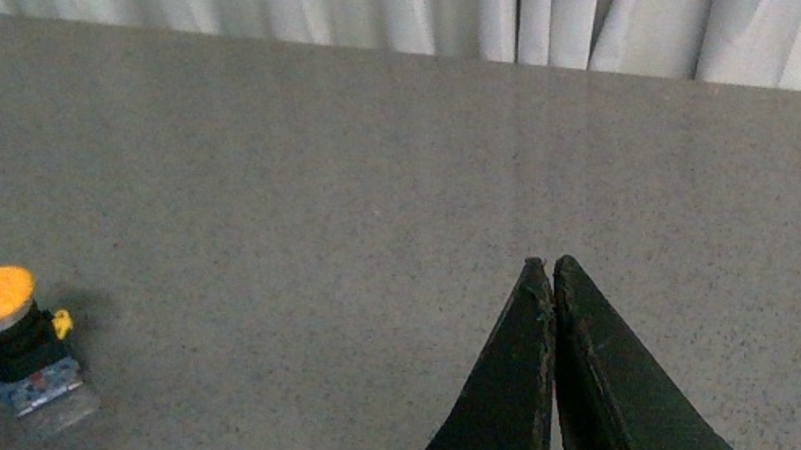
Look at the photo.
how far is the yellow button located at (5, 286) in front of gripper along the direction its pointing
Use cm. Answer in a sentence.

The yellow button located at (5, 286) is 15.5 cm ahead.

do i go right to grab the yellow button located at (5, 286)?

no

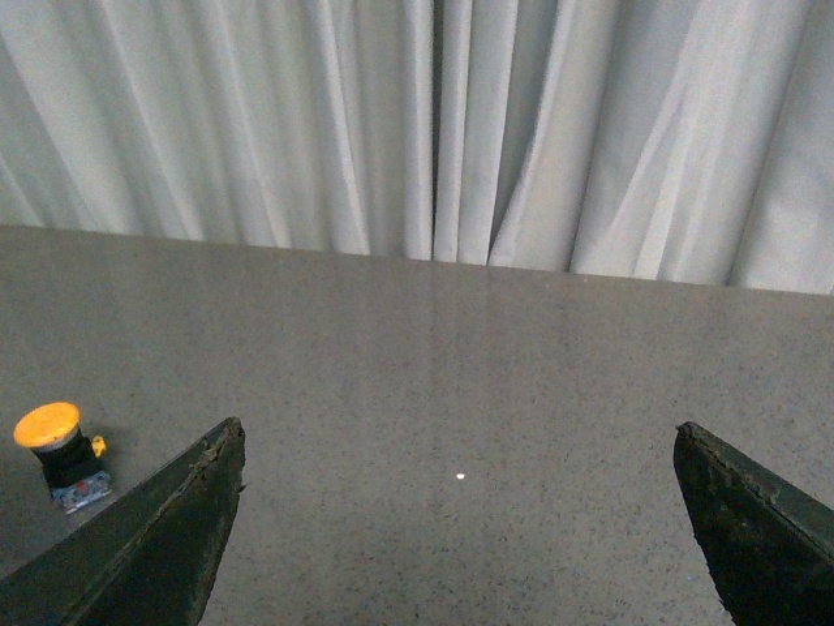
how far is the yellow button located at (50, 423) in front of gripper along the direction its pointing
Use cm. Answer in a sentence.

The yellow button located at (50, 423) is 18.2 cm ahead.

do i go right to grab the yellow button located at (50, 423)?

no

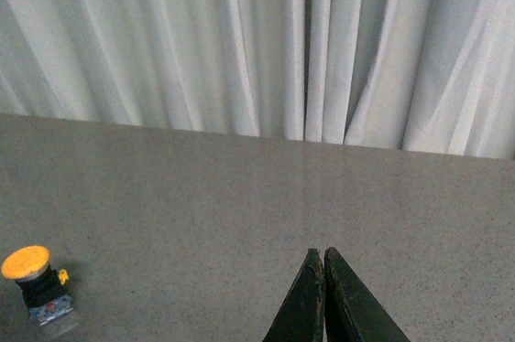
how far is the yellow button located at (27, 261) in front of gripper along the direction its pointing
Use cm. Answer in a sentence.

The yellow button located at (27, 261) is 16.8 cm ahead.

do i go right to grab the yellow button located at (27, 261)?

no

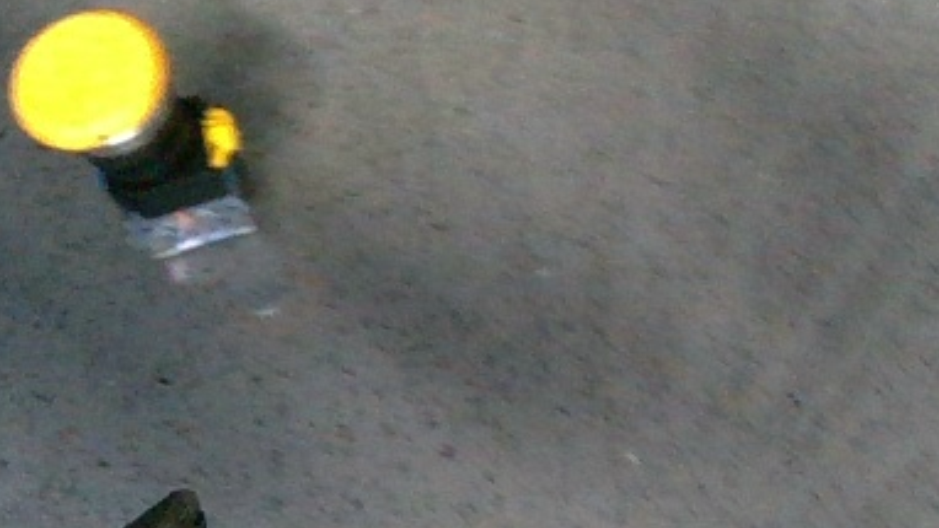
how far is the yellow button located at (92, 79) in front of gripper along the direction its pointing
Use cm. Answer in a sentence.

The yellow button located at (92, 79) is 15.8 cm ahead.

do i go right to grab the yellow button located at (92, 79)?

no

